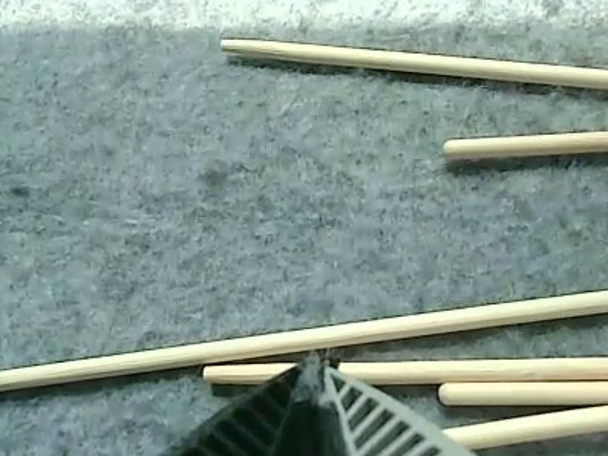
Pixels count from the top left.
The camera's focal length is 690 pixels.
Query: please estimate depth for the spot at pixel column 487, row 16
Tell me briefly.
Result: 22.1 cm.
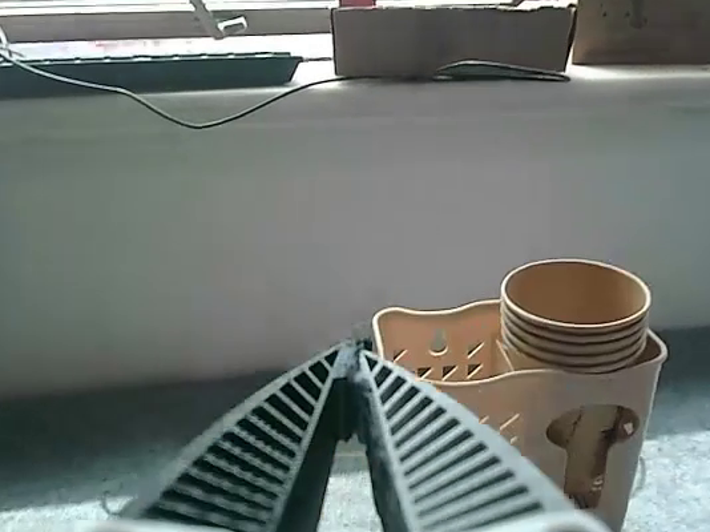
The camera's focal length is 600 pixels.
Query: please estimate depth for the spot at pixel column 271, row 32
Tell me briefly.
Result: 77.1 cm.
